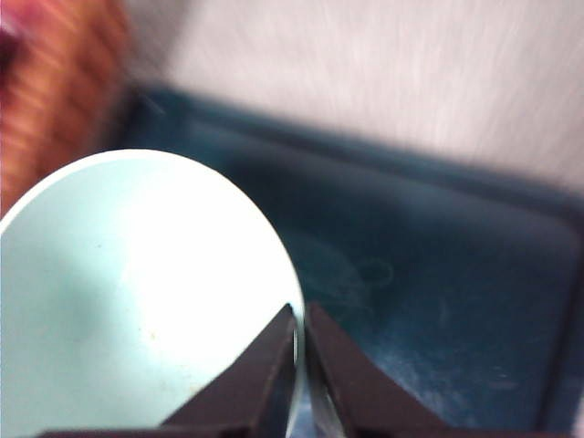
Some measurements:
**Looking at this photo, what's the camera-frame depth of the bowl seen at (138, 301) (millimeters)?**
178

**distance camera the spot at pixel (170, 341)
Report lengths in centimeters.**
17.5

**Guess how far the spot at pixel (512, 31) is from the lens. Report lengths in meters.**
0.206

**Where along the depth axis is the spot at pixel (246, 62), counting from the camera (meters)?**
0.239

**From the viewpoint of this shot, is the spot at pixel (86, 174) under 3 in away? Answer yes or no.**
No

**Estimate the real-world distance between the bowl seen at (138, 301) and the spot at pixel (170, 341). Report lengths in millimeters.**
22

